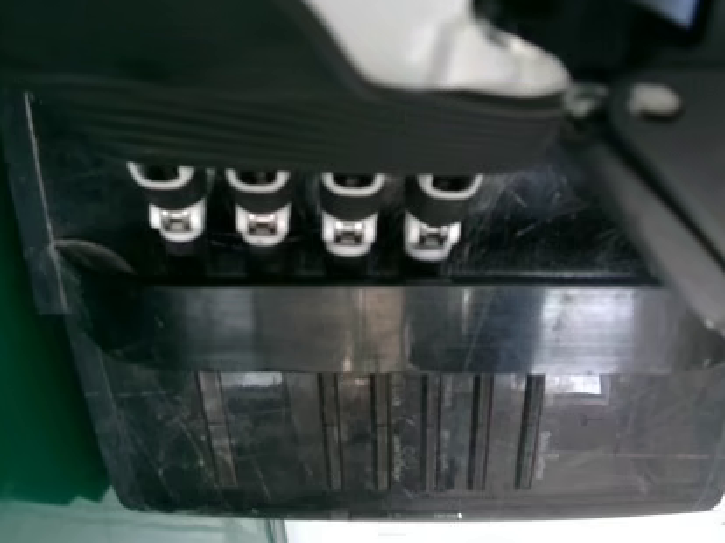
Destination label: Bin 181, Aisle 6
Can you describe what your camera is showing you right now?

I see a scratched, dark, glossy plastic object with a shiny band across it and several narrow vertical strips on its lower section. Above the band is a row of small black-and-white connector-like parts, partly overhung by a dark ribbed shape. There is a green area on the left and a pale surface along the bottom.

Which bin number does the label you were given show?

Bin 181

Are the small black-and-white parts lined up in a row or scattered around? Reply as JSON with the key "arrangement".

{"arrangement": "in a row"}

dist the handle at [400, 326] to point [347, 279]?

0.7 inches

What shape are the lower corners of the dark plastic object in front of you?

Rounded

